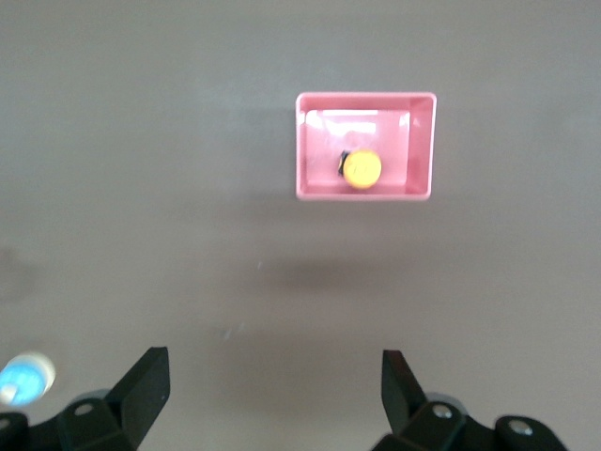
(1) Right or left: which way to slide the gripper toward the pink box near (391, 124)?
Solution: right
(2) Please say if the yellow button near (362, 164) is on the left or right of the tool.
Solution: right
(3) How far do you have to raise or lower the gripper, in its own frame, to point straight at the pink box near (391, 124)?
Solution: up 15.1 cm
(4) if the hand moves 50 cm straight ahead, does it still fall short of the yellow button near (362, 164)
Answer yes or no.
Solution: no
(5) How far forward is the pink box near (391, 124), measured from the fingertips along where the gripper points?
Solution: 29.8 cm
